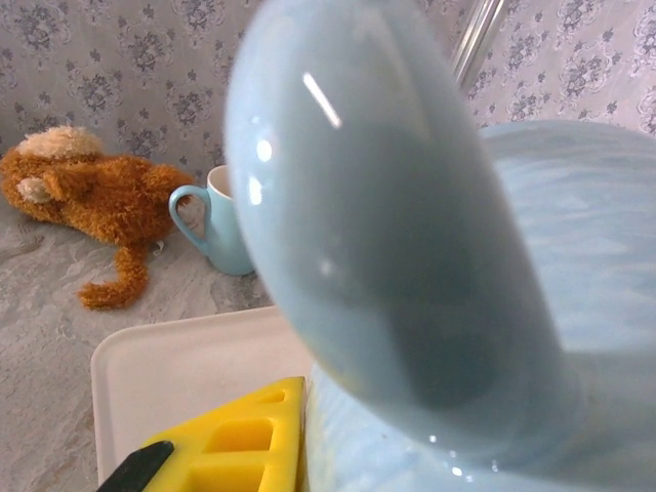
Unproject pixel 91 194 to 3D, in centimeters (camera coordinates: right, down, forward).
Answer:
(-23.1, -5.1, 38.6)

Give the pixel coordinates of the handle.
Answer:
(390, 257)

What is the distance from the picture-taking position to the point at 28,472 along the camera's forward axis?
252 millimetres

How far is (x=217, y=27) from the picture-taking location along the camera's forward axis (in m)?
0.519

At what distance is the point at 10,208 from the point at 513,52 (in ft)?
2.247

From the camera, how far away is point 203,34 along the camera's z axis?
51.8 cm

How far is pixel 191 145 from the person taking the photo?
602mm

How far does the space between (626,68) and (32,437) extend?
65.3cm

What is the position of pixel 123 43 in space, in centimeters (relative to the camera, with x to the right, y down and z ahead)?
(-25.8, -25.4, 49.6)

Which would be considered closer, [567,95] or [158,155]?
[567,95]

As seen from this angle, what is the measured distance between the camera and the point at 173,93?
1.805 ft

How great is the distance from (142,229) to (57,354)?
0.458 feet

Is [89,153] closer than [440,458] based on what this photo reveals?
No

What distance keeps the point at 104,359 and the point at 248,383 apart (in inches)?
4.67

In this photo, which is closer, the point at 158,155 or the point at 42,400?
the point at 42,400

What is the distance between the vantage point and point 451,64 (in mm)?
646

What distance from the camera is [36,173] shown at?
381mm

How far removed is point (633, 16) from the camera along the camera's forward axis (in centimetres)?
44.1
